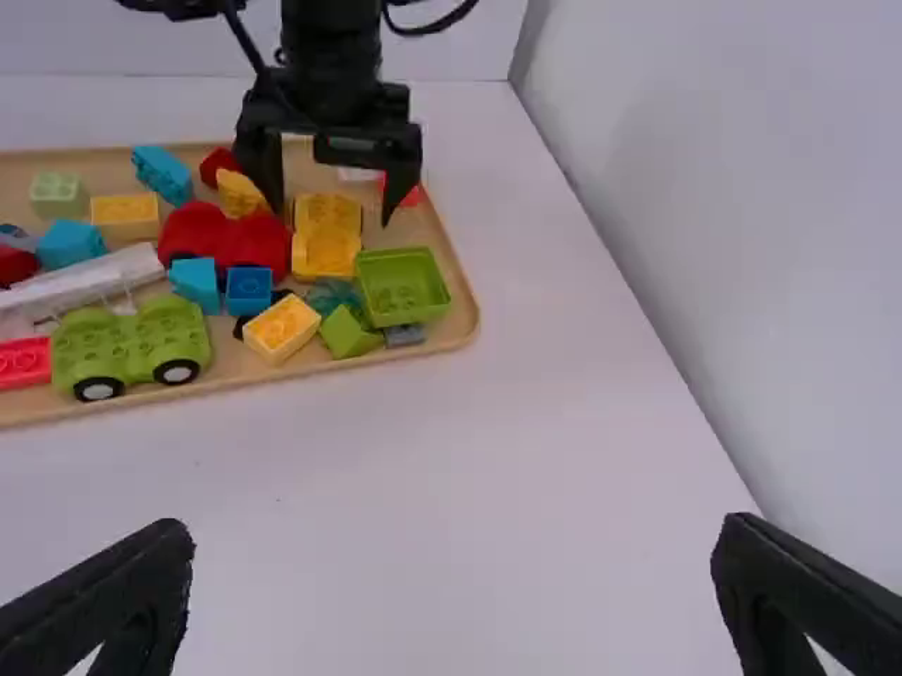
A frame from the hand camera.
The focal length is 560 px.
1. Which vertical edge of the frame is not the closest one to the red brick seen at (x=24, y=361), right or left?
Right
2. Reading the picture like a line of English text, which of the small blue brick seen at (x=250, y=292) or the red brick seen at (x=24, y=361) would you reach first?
The red brick
